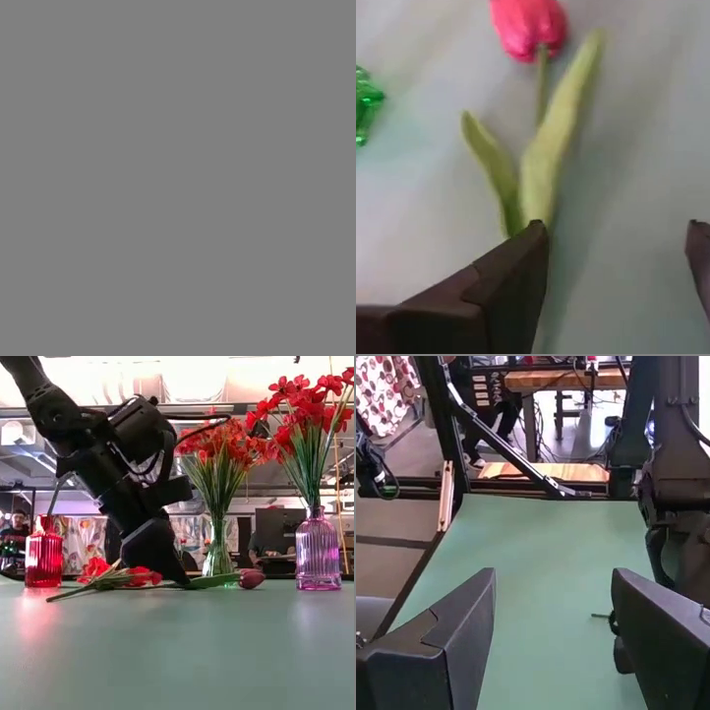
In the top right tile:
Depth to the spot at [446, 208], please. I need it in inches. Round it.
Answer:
Roughly 7 in.
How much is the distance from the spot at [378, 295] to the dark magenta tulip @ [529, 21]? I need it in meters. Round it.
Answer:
Best guess: 0.14 m.
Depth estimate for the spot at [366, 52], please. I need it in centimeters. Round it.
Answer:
Its depth is about 24 cm.
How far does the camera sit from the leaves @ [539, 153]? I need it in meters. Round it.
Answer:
The depth is 0.14 m.
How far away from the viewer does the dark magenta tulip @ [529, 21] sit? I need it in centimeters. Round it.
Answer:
Estimated at 15 cm.
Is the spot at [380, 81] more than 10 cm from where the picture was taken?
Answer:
Yes.
